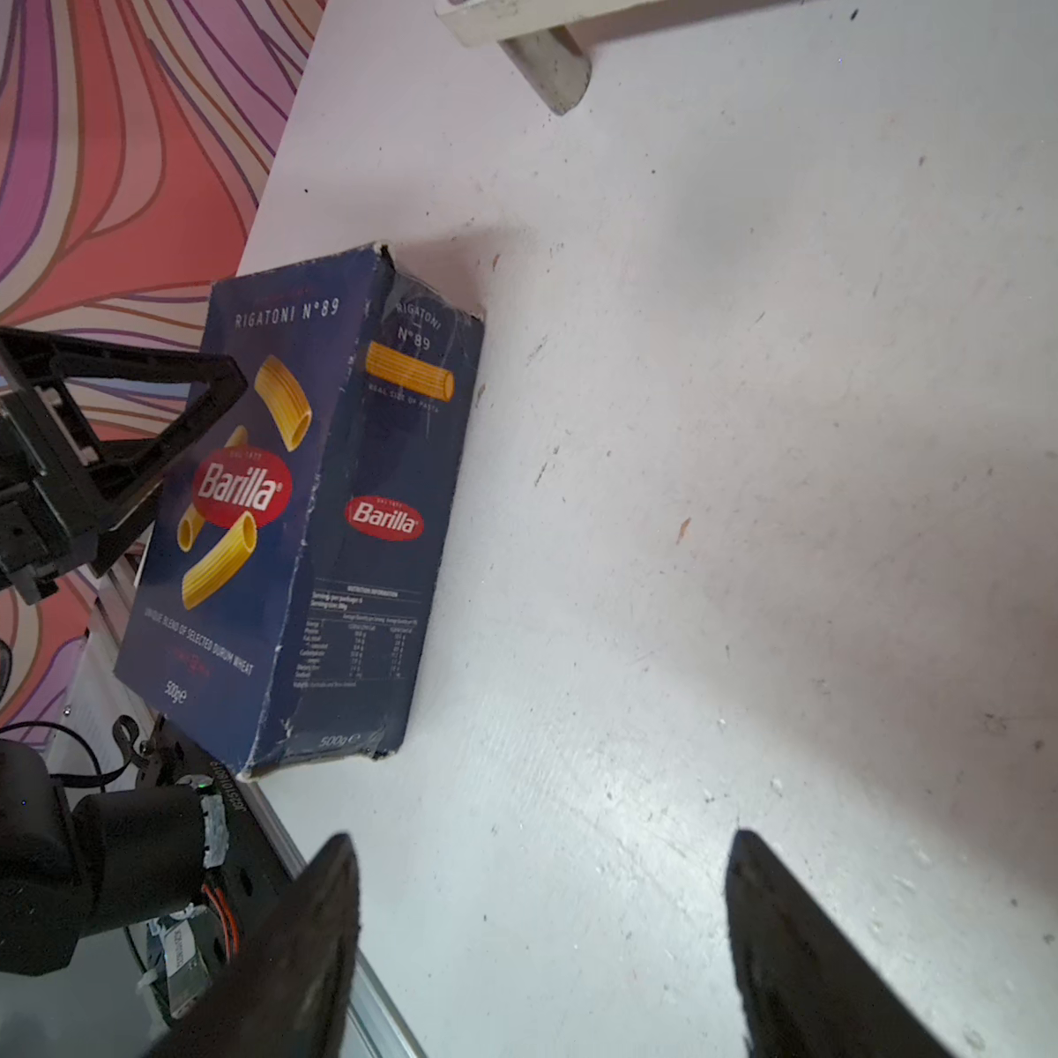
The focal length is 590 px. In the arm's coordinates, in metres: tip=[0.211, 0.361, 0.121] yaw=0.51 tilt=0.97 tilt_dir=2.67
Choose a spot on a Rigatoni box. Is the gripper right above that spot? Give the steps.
Rigatoni box: at (274, 637)
Spot straight below the gripper: (751, 794)
Gap right in the image: about -0.148 m
Gap up in the image: about 0.049 m
Image right, in the arm's axes = (cos(yaw), sin(yaw)) = (cos(0.51), sin(0.51)) = (0.873, 0.488)
Image up, in the arm's axes = (-sin(yaw), cos(yaw)) = (-0.488, 0.873)
Move = gap right * image right + gap up * image up = -0.148 * (0.873, 0.488) + 0.049 * (-0.488, 0.873) = (-0.153, -0.029) m
New position = tip + move = (0.211, 0.361) + (-0.153, -0.029) = (0.058, 0.332) m
Length of the move = sqrt((-0.153)^2 + (-0.029)^2) = 0.156 m
Lined up (within 0.02 m)? 0.156 >= 0.02, so no
